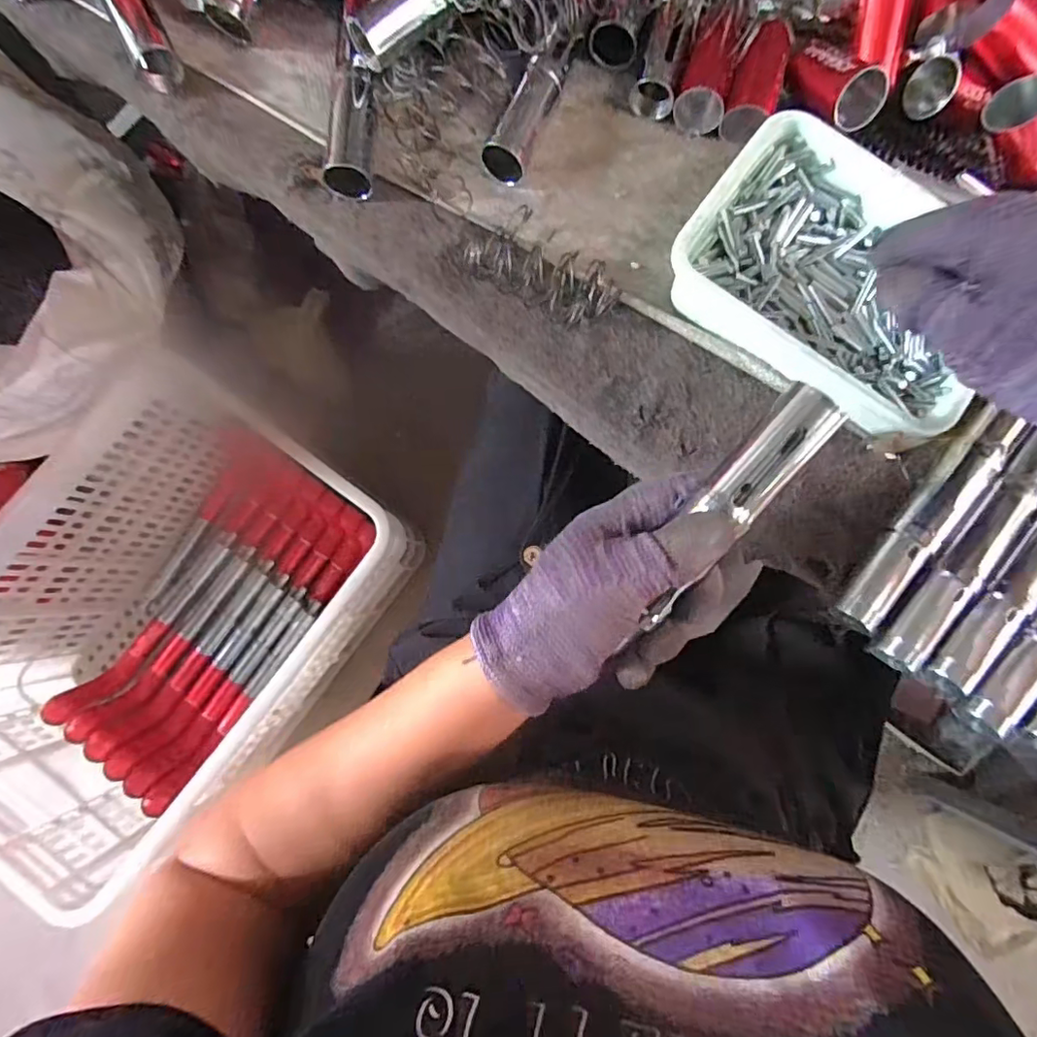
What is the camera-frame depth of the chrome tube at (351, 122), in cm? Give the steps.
Edges: (350, 60), (345, 198)
Physical size across the view ≈ 8.4 cm
Apparent size = √((350 − 345)² + (198 − 60)²) = 138 px
Focal length ≈ 560 px
Distance from the camera = focal length × physical size ÷ apparent size = 560 × 8.4 ÷ 138 = 34.1 cm
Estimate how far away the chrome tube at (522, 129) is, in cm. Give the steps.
Edges: (548, 61), (495, 179)
Physical size across the view ≈ 7.8 cm
Apparent size = √((548 − 495)² + (179 − 61)²) = 129 px
Distance from the camera = focal length × physical size ÷ apparent size = 560 × 7.8 ÷ 129 = 33.9 cm
